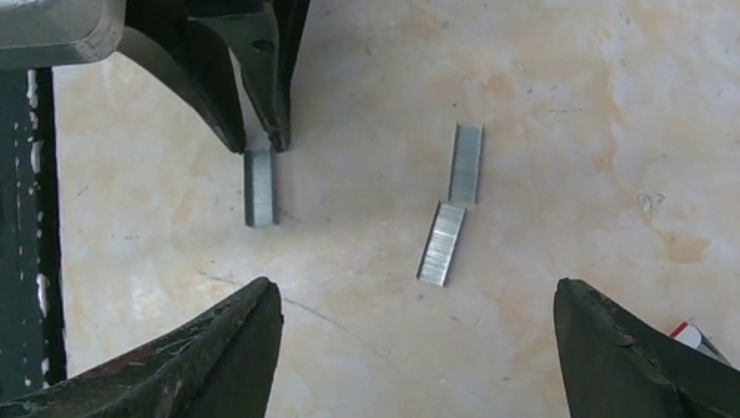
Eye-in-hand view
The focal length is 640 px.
How far off is the surface at (95, 83) from whoever took this picture, in mm? No need to be exact. Reply in plain English. -> The surface at (95, 83) appears at a camera distance of 316 mm.
How far off is the surface at (520, 355) from whoever took this picture, in mm? No need to be exact. Reply in plain English. -> The surface at (520, 355) appears at a camera distance of 271 mm.
How far off is the surface at (148, 281) from whoever took this picture, in mm? No need to be exact. Reply in plain English. -> The surface at (148, 281) appears at a camera distance of 295 mm.
How far off is the surface at (554, 371) from whoever took this picture, in mm? No need to be exact. Reply in plain English. -> The surface at (554, 371) appears at a camera distance of 268 mm.
How far off is the surface at (15, 98) from whoever took this picture, in mm? No need to be exact. Reply in plain English. -> The surface at (15, 98) appears at a camera distance of 317 mm.
How far off is the surface at (612, 117) from whoever took this picture, in mm? No need to be exact. Reply in plain English. -> The surface at (612, 117) appears at a camera distance of 287 mm.
How far does the camera sit from the surface at (334, 353), in mm? No need to be exact. Reply in plain English. -> Along the camera's viewing axis, the surface at (334, 353) is 280 mm out.
how far between the surface at (612, 117) and the surface at (95, 83)
Report lengths in mm. No need to be exact. Reply in plain English. -> The straight-line distance between the surface at (612, 117) and the surface at (95, 83) is 244 mm.
